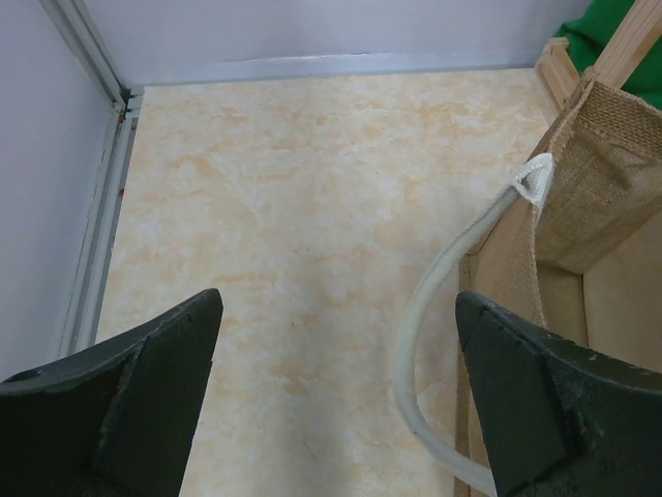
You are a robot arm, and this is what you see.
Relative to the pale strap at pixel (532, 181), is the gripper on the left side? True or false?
True
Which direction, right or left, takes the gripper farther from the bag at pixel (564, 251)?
Left
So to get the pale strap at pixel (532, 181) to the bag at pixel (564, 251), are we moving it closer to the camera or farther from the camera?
Farther
